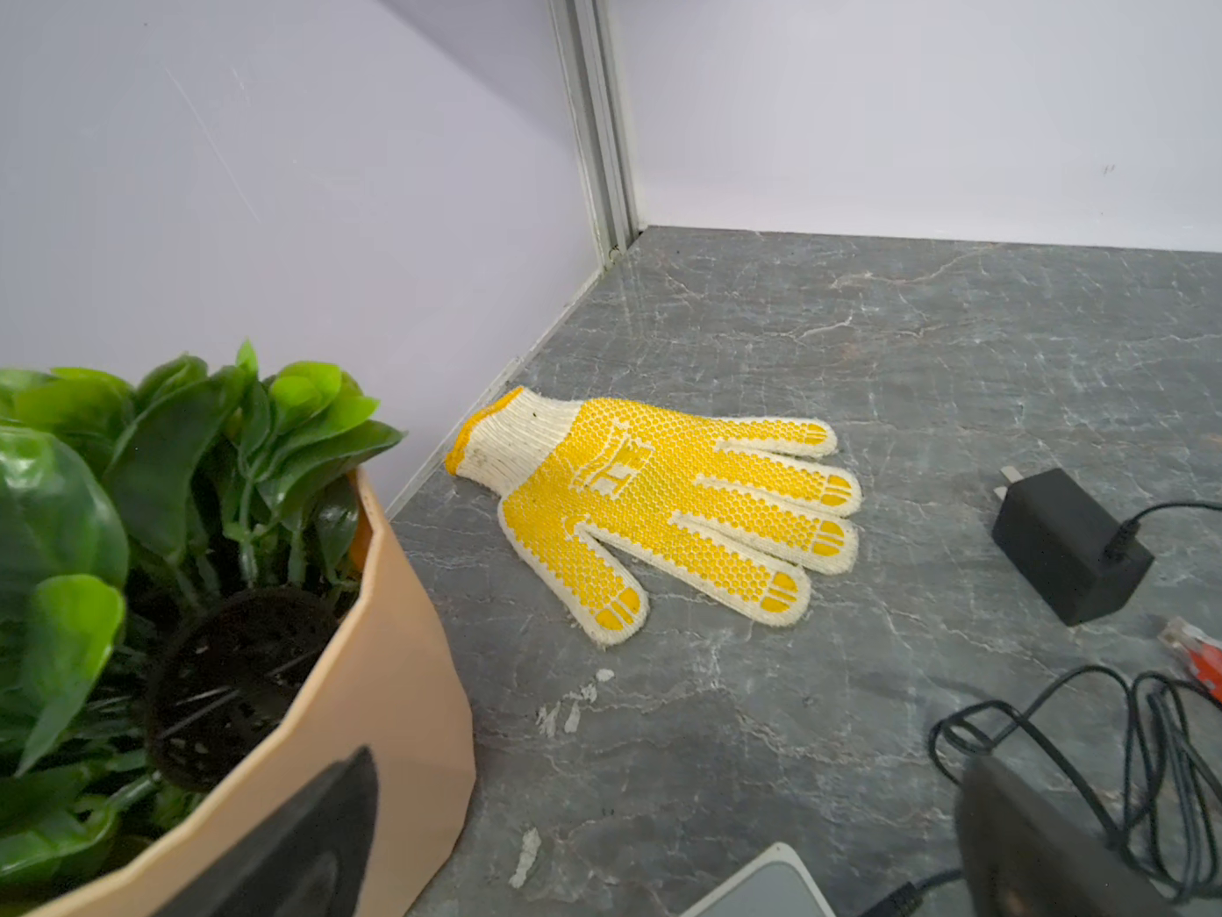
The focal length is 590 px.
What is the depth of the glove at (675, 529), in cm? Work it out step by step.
True span: about 18.7 cm
Endpoints: (499, 510), (856, 549)
Apparent span = sqrt((856 - 499)^2 + (549 - 510)^2) = 359 px
Distance from the camera = focal length * true span / apparent span = 590 * 18.7 / 359 = 30.7 cm
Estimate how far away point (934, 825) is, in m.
0.203
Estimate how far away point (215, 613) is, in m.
0.150
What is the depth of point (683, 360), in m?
0.412
